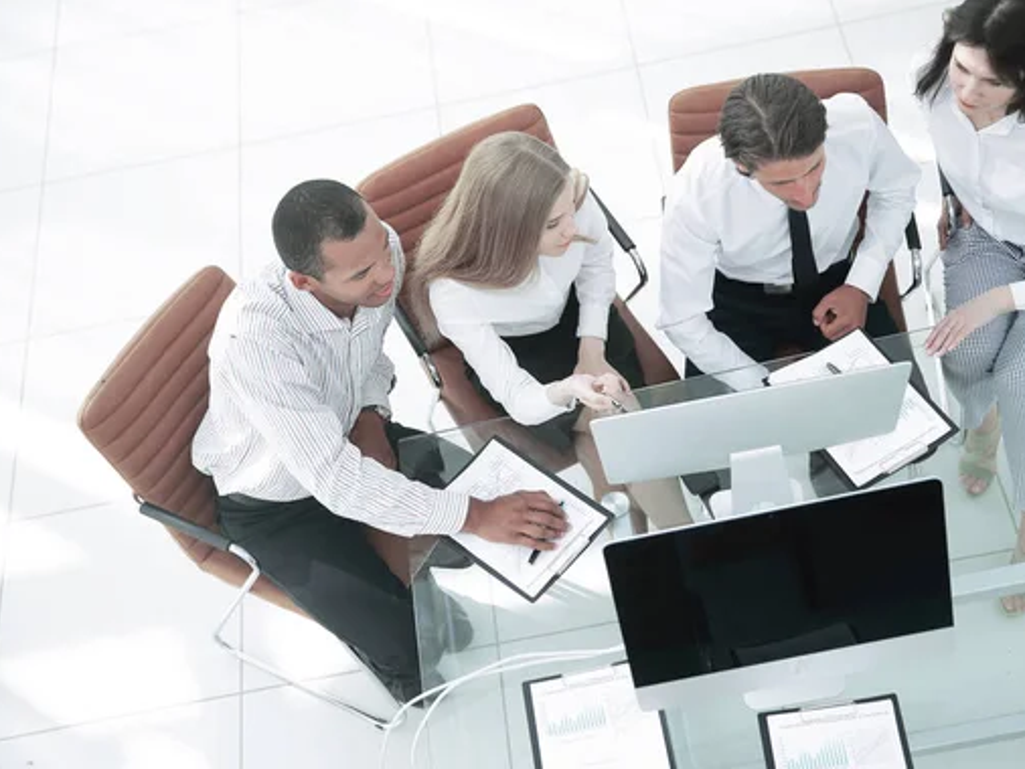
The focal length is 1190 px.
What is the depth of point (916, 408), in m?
2.250
